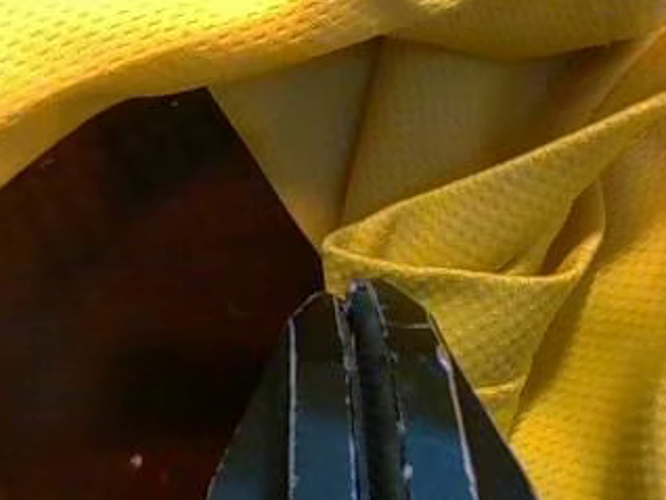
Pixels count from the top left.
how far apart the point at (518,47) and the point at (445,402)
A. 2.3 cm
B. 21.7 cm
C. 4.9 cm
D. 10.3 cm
C
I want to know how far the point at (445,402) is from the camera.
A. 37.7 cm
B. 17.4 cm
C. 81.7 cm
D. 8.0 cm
D
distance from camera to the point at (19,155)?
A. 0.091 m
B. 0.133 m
A
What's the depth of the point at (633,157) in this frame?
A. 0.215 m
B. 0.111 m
B
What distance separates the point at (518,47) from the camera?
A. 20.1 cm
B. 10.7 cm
B
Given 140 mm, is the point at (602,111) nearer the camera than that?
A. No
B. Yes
B
